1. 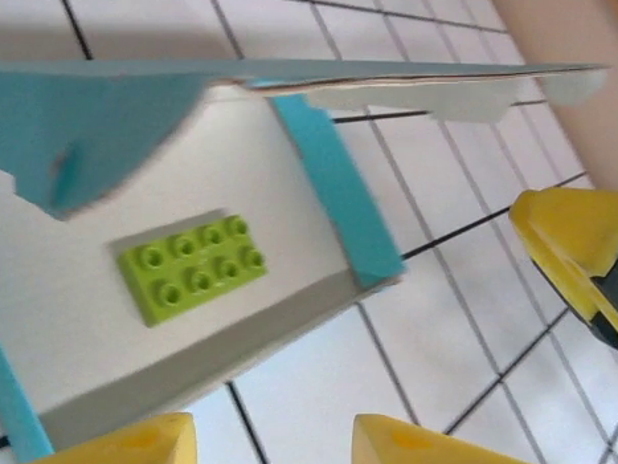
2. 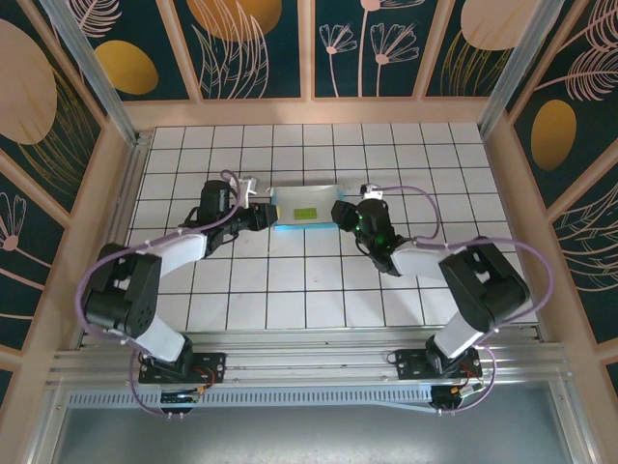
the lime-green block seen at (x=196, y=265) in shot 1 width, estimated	32 millimeters
